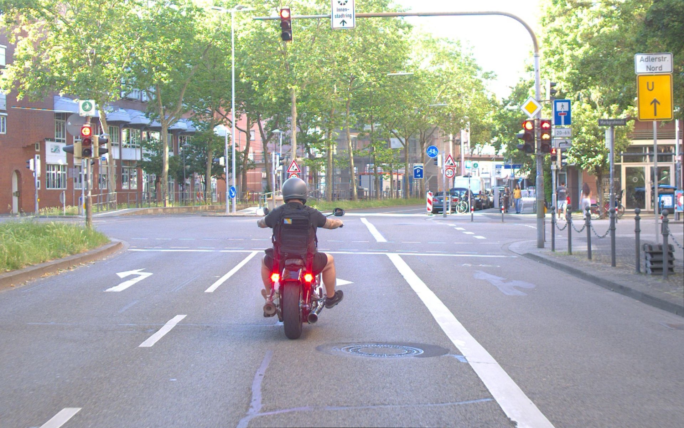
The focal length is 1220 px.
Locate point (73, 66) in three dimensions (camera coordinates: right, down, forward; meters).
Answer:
(-15.34, -8.18, 70.31)

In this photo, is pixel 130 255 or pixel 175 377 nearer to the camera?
pixel 175 377

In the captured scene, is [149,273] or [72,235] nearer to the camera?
[149,273]

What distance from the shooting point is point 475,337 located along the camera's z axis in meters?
12.5

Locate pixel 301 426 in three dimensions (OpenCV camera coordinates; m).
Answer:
(-0.25, 1.40, 7.91)

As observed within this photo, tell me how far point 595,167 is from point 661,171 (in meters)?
3.43

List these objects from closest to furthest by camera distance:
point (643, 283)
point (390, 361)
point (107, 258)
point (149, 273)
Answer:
point (390, 361), point (643, 283), point (149, 273), point (107, 258)

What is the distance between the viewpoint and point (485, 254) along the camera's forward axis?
90.1 feet

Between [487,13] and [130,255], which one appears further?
[487,13]

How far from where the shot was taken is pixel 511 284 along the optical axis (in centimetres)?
1911

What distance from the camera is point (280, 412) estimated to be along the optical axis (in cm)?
837

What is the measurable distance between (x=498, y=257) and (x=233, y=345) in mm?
15156

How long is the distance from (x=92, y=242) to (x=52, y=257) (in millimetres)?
3653

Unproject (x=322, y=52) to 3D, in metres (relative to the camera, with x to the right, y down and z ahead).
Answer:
(-0.95, -8.62, 67.73)

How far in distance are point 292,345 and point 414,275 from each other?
363 inches

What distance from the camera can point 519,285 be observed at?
19131 mm

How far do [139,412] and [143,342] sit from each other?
365 cm

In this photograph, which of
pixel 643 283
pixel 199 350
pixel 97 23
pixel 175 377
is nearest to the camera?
pixel 175 377

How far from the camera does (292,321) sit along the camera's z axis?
11.6 m

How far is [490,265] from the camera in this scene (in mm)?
23532

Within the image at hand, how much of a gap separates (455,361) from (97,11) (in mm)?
62973

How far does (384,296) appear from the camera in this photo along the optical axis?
16983 millimetres

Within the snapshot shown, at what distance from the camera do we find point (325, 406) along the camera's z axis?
8588 mm
